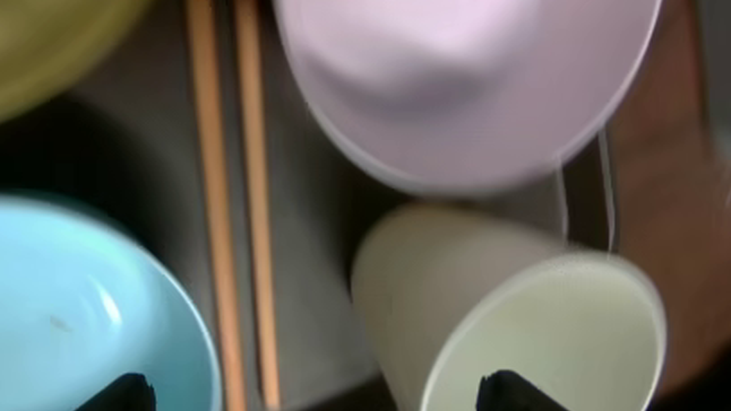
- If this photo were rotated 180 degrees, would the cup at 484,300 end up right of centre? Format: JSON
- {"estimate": "no"}
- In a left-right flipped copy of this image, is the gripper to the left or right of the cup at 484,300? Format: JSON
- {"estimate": "right"}
